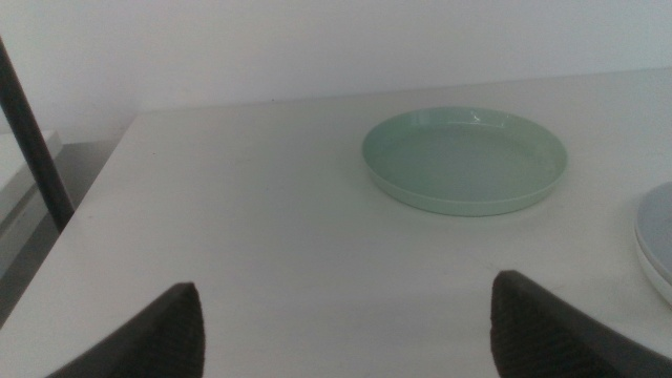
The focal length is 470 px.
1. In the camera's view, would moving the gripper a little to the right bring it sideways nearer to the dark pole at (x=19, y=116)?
No.
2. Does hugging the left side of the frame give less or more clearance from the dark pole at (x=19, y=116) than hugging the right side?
Less.
